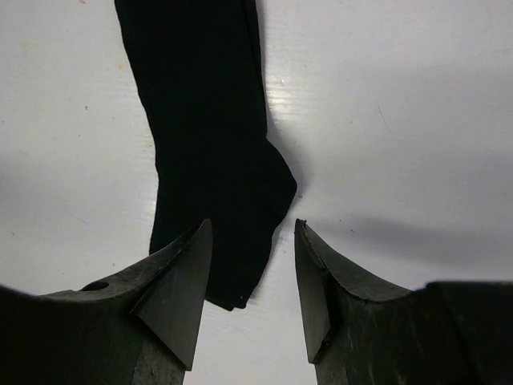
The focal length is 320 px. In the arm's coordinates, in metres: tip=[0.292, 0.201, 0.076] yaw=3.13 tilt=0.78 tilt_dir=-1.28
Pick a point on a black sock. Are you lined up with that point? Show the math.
Black sock: at (193, 50)
Where the gripper would land if it went straight down: (282, 207)
Offset right in the picture: about -0.059 m
Offset up in the picture: about 0.102 m
Picture right, in the arm's axes = (cos(yaw), sin(yaw)) = (cos(3.13), sin(3.13)) = (-1.000, 0.012)
Picture up, in the arm's axes = (-sin(yaw), cos(yaw)) = (-0.012, -1.000)
Move = offset right * picture right + offset up * picture up = -0.059 * (-1.000, 0.012) + 0.102 * (-0.012, -1.000) = (0.058, -0.103) m
Target = tip + move = (0.292, 0.201) + (0.058, -0.103) = (0.350, 0.098) m
Distance to move = sqrt(0.058^2 + (-0.103)^2) = 0.118 m
Lined up (within 0.02 m)? 0.118 >= 0.02, so no
